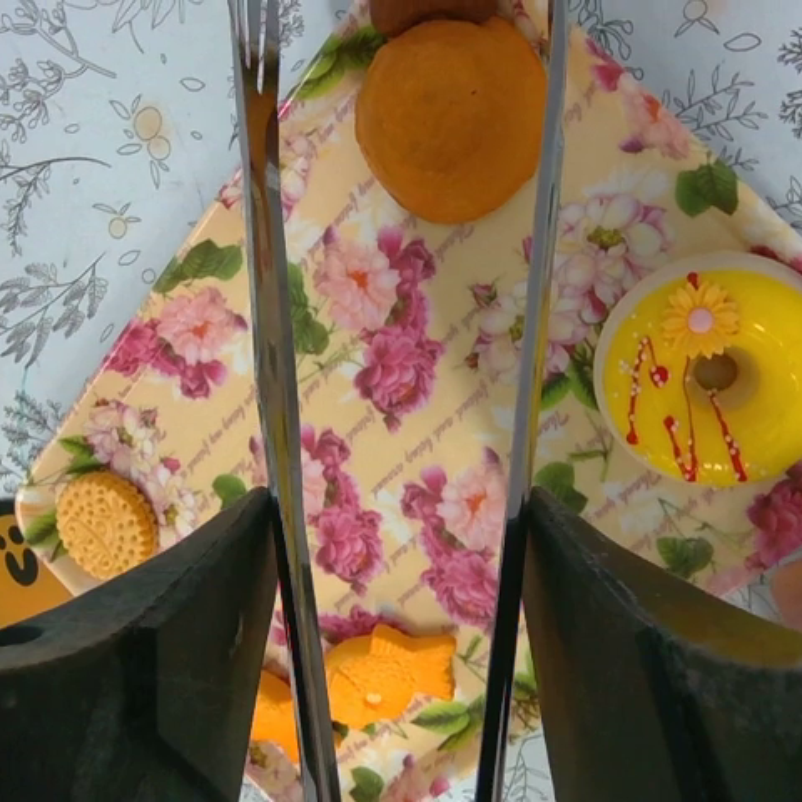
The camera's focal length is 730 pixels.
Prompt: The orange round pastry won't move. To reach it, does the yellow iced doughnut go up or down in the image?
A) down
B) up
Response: B

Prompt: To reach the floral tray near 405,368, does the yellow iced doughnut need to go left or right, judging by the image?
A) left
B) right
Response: A

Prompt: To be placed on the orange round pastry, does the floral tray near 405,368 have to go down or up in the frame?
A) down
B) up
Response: B

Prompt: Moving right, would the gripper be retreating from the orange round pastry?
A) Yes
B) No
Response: B

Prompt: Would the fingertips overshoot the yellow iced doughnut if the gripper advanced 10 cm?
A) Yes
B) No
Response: A

